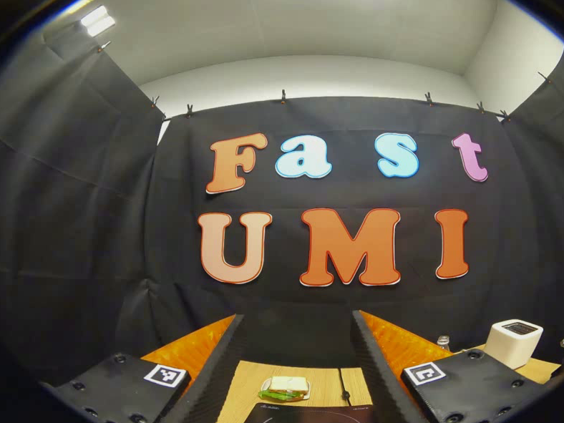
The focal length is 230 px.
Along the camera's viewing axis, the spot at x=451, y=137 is 69 centimetres out.
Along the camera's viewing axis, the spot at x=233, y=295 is 77 centimetres out.
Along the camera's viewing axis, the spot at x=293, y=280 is 73 centimetres out.
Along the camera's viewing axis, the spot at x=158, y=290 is 80 centimetres out.
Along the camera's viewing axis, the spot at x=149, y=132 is 97 centimetres out.
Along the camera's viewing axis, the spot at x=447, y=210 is 63 centimetres out.
